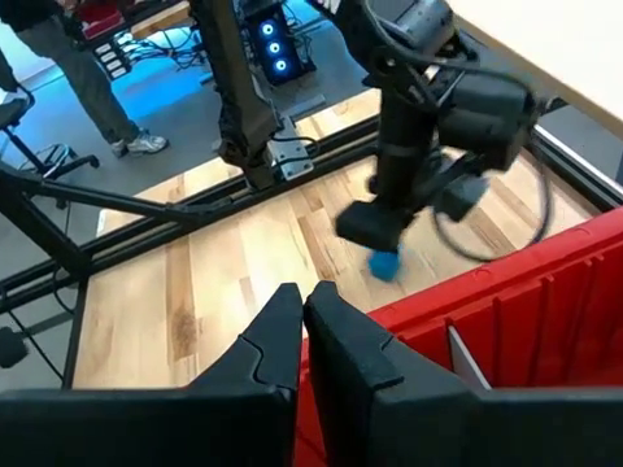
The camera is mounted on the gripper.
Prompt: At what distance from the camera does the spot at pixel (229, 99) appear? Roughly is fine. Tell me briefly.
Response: Relative to the camera, the spot at pixel (229, 99) sits at a depth of 22 in.

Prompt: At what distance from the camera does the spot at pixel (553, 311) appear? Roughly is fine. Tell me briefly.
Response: Relative to the camera, the spot at pixel (553, 311) sits at a depth of 12 in.

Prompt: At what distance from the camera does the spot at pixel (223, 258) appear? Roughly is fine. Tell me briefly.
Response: Relative to the camera, the spot at pixel (223, 258) sits at a depth of 26 in.

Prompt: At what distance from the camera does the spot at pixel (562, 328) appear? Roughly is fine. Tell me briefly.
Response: Relative to the camera, the spot at pixel (562, 328) sits at a depth of 13 in.

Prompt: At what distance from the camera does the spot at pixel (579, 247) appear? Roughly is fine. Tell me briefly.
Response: Relative to the camera, the spot at pixel (579, 247) sits at a depth of 11 in.

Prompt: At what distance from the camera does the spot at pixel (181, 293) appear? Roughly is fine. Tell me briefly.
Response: Relative to the camera, the spot at pixel (181, 293) sits at a depth of 25 in.

